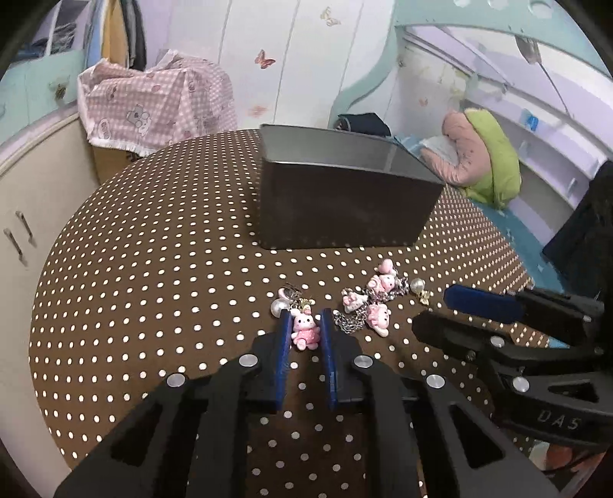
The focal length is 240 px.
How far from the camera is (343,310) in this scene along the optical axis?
146 millimetres

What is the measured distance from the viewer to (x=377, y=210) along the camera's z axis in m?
0.168

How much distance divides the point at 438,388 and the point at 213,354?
0.107m

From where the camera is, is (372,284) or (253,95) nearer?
(372,284)

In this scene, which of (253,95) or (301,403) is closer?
(301,403)

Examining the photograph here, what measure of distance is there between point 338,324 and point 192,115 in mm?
798

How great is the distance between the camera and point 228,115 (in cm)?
105.7

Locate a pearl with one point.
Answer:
[279, 307]

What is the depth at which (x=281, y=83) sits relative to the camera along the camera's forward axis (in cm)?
119.6

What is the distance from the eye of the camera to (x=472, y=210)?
31.5 cm

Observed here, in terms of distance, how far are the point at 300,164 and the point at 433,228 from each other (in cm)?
18.5

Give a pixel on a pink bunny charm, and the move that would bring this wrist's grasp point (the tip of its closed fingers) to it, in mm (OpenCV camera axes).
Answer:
(305, 330), offset (-1, 5, -4)

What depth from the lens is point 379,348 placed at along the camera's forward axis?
13.1cm

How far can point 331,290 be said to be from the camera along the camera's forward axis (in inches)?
6.19

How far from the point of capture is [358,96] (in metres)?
1.325

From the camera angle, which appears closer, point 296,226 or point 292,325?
point 292,325

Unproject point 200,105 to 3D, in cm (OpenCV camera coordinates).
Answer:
(-40.3, -57.0, 68.8)

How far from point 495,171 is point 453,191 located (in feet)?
3.747

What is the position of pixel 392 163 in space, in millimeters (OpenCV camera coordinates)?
(92, -103, 233)

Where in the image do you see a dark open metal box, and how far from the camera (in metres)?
(341, 199), 0.155 metres
